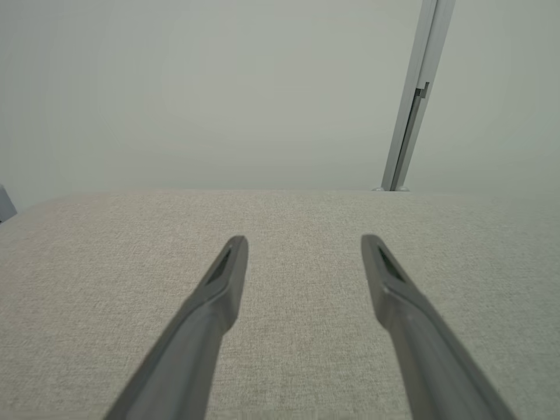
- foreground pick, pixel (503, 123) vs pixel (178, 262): pixel (178, 262)
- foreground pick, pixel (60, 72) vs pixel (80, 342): pixel (80, 342)
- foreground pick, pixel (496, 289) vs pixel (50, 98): pixel (496, 289)
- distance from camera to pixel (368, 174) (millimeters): 732
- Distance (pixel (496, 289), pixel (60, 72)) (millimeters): 824
